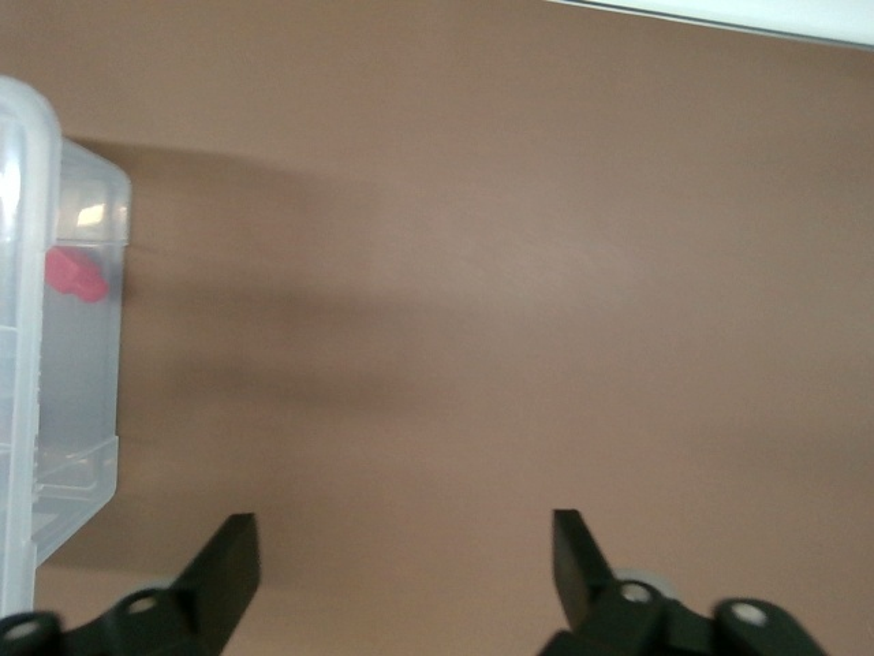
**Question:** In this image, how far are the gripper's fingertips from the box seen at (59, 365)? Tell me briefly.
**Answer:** Around 17.7 in to the box.

